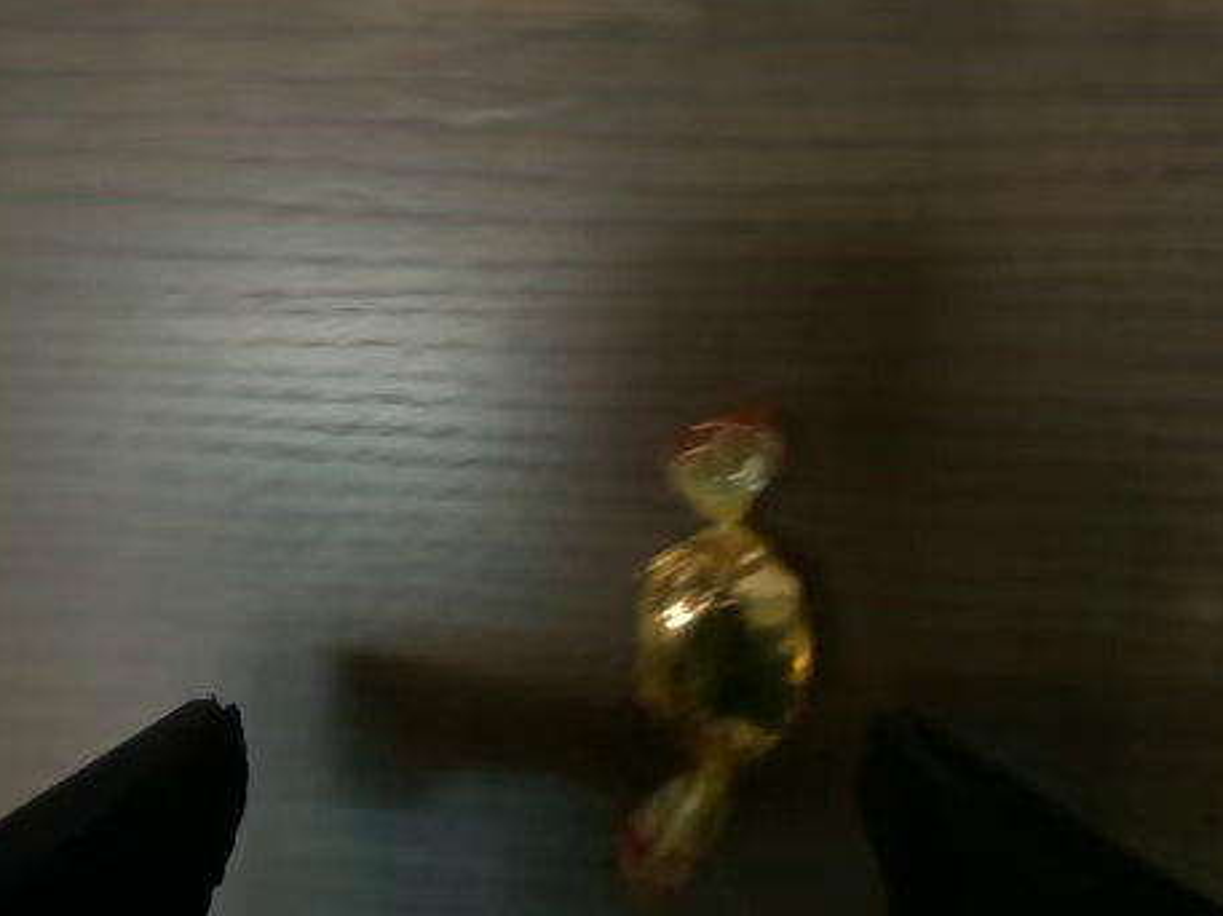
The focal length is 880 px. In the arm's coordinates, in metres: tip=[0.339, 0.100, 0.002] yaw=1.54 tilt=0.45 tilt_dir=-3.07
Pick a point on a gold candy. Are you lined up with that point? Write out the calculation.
Gold candy: pixel (721, 633)
Spot straight below the gripper: (571, 670)
Offset right in the image ≈ 0.019 m
Offset up in the image ≈ 0.007 m
Image right, in the arm's axes = (cos(yaw), sin(yaw)) = (cos(1.54), sin(1.54)) = (0.031, 1.000)
Image up, in the arm's axes = (-sin(yaw), cos(yaw)) = (-1.000, 0.031)
Move = offset right × image right + offset up × image up = 0.019 × (0.031, 1.000) + 0.007 × (-1.000, 0.031) = (-0.006, 0.019) m
Goal = tip + move = (0.339, 0.100) + (-0.006, 0.019) = (0.333, 0.119) m
Distance to move = √((-0.006)² + 0.019²) = 0.01992 m
Lined up (within 0.02 m)? 0.01992 < 0.02, so yes
